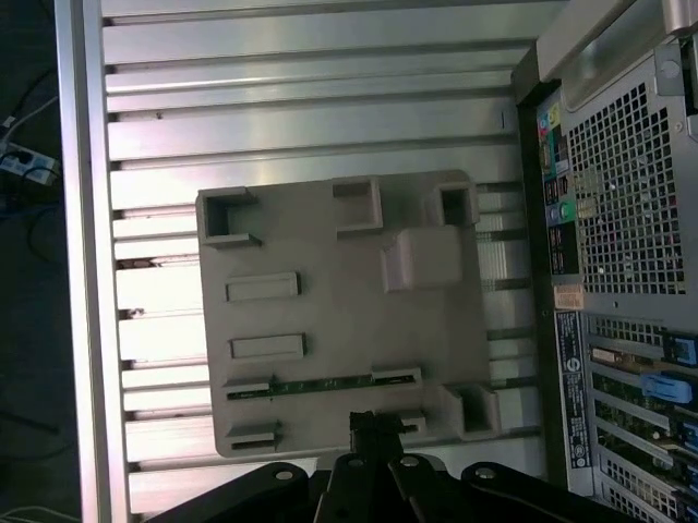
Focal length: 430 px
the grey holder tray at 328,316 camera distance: 33.3 cm
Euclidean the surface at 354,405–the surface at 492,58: 30.2 cm
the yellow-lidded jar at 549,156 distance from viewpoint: not in view
